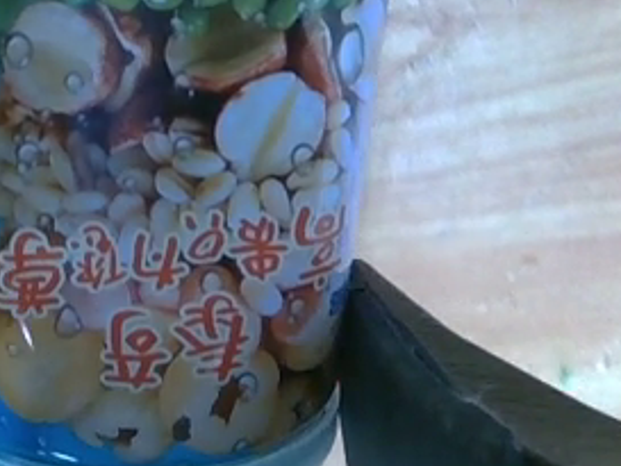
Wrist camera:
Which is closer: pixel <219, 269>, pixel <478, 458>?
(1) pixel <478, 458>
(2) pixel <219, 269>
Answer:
1
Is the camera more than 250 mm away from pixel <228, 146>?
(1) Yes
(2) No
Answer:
2
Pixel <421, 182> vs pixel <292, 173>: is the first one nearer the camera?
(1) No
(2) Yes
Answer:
1
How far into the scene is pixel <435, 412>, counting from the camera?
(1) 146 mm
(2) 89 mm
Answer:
2
